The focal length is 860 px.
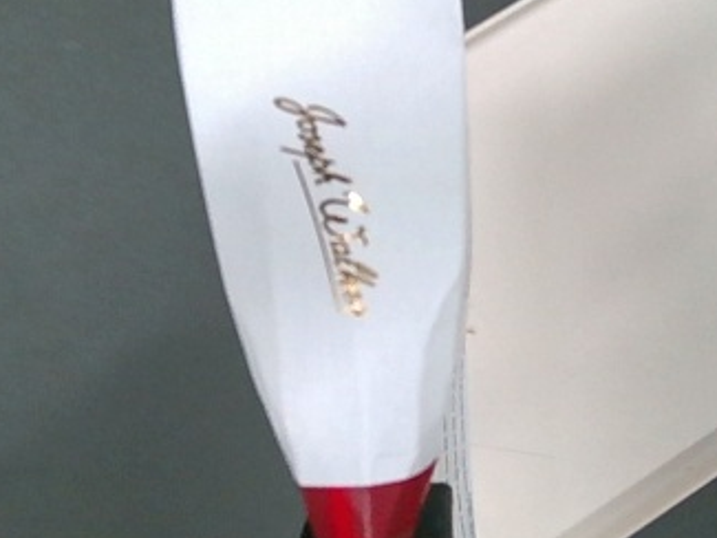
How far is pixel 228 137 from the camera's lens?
0.111 metres

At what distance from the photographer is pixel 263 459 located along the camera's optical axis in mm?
430

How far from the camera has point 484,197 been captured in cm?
42.2

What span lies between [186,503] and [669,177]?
0.953ft

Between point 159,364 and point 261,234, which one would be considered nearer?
point 261,234

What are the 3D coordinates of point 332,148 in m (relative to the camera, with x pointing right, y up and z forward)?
(-0.003, 0.016, 0.111)

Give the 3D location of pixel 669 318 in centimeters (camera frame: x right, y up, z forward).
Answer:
(16.1, -2.6, 43.0)

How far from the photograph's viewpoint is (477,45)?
0.415 m

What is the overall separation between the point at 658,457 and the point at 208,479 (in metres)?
0.227

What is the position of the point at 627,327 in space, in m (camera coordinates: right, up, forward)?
(0.138, -0.030, 0.429)

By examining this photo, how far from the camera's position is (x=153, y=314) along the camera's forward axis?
0.424m

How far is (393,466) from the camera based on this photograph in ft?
0.383

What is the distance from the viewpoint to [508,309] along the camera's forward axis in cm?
42.5

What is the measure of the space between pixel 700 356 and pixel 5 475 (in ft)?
1.145

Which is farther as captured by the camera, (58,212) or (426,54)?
(58,212)

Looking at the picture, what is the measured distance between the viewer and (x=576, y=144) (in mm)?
421

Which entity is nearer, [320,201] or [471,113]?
[320,201]

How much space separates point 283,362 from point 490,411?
0.327 meters

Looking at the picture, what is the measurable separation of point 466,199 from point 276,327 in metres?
0.030

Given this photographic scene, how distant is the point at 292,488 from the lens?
1.411ft

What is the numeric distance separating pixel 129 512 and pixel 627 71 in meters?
0.328
